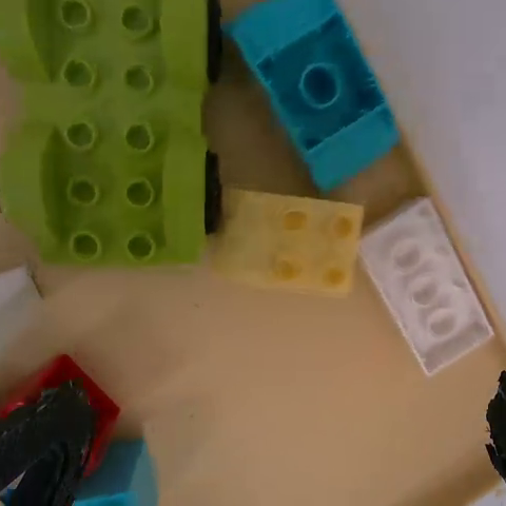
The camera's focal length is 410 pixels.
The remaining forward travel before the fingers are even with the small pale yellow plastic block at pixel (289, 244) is 53 mm.
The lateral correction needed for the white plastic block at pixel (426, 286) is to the right.
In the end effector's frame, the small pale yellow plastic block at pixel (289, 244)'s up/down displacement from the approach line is 17 mm up.
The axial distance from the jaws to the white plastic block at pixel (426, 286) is 65 mm.
